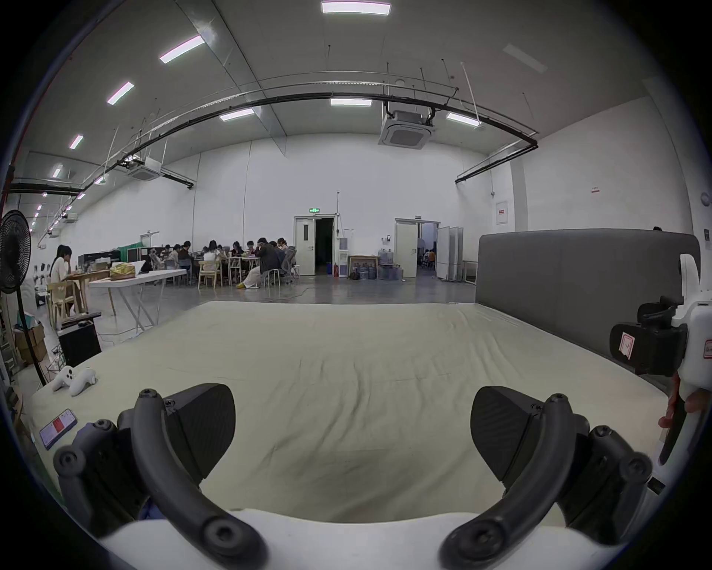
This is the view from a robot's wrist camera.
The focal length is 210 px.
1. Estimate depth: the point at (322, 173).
6.82 meters
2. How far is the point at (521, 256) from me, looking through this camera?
0.95 meters
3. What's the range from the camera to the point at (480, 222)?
7.41 meters
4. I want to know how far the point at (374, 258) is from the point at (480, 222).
4.82 meters
